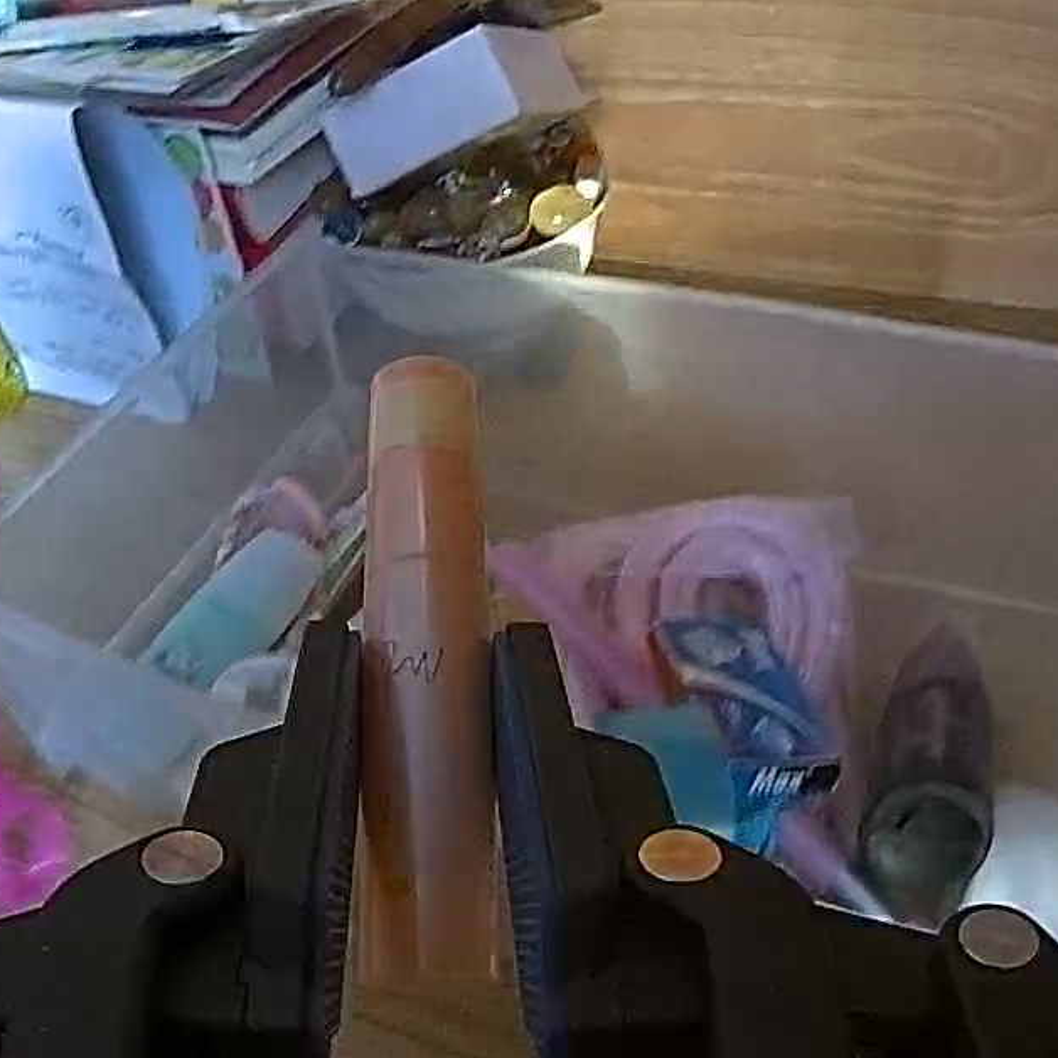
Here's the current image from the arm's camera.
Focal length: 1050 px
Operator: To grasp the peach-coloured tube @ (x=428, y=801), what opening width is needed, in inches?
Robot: Somewhere near 0.5 inches.
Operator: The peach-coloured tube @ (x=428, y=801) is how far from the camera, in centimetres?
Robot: The camera is 10.6 centimetres from the peach-coloured tube @ (x=428, y=801).
